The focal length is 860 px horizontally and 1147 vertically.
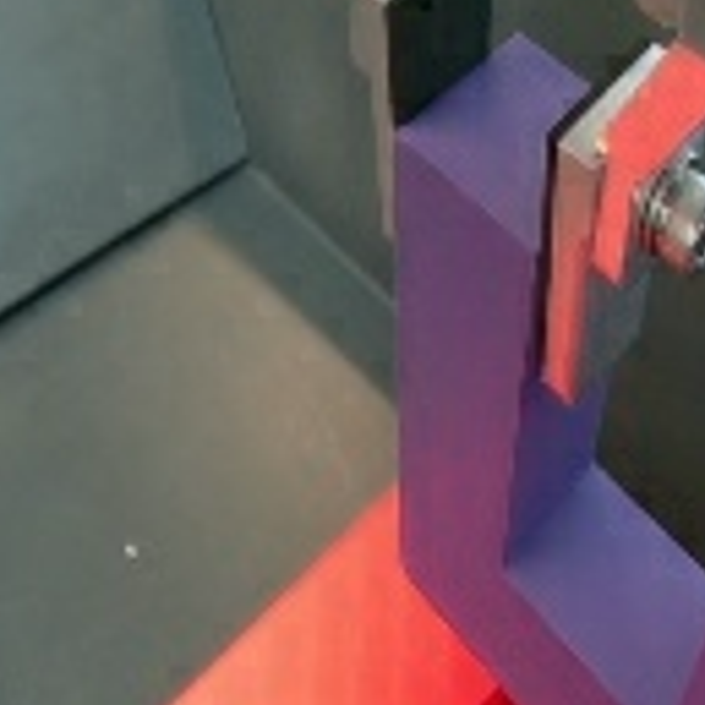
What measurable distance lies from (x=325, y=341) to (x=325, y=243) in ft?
0.178

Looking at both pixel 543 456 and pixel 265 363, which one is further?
pixel 265 363

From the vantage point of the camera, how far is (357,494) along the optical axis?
1.164 feet

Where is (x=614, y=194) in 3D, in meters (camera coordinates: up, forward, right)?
(0.015, 0.108, 0.034)

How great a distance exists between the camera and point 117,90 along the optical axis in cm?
45.6

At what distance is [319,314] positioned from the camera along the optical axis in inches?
16.32

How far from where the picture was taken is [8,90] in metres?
0.436

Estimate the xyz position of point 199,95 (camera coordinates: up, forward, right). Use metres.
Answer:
(0.101, 0.474, -0.079)

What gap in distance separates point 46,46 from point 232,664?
284 mm

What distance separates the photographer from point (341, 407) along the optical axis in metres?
0.381

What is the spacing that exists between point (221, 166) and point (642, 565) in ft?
1.138

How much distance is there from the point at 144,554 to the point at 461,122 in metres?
0.245

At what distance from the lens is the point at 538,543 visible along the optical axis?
0.572ft

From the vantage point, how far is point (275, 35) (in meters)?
0.441

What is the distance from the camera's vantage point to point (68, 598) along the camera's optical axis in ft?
1.106

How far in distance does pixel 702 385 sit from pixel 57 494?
259 mm

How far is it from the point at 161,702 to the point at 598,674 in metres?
0.197

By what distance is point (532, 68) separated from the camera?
0.482 ft

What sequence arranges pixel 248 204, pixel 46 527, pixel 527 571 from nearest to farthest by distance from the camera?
pixel 527 571, pixel 46 527, pixel 248 204

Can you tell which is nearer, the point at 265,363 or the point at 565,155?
the point at 565,155

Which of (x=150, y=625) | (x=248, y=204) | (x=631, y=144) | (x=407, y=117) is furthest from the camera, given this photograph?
(x=248, y=204)

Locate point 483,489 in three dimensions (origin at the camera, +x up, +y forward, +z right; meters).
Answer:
(-0.020, 0.162, 0.025)

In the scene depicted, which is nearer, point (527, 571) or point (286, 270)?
point (527, 571)
